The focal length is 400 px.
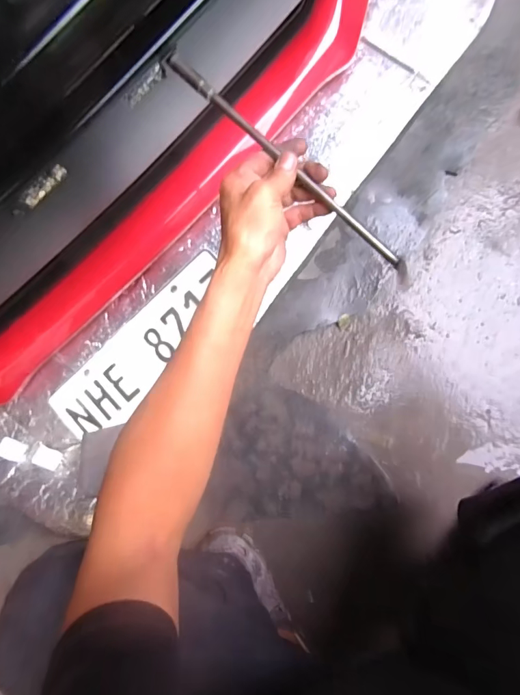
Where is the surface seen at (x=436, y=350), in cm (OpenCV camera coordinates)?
(28.8, 0.5, 65.7)

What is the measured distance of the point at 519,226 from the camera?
65.5cm

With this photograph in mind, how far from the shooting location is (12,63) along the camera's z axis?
306 mm

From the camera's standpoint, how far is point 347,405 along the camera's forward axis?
0.671 meters

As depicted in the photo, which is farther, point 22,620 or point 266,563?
point 266,563

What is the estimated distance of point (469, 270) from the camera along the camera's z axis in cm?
65.5

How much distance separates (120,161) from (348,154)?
1.278 ft

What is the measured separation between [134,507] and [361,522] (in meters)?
0.449

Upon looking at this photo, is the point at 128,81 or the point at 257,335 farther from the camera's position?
the point at 257,335

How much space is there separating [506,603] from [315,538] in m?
0.376

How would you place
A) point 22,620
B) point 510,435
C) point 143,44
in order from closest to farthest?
point 22,620 < point 143,44 < point 510,435

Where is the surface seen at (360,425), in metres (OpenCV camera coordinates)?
(0.166, 0.129, 0.666)

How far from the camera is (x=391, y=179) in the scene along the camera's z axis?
2.190 feet

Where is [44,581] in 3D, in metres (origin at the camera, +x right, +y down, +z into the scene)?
(-0.177, 0.191, 0.330)

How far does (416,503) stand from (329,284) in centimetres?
37.9

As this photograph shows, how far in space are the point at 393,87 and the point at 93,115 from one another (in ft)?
1.740

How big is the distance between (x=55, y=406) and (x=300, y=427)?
42.2 cm

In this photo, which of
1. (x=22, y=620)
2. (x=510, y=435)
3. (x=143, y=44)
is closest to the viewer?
(x=22, y=620)

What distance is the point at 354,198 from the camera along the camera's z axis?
2.182 ft

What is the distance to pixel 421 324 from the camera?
0.661 metres

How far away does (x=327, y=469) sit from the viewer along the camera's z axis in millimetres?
664

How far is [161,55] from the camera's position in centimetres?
37.8

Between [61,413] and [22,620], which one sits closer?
[22,620]
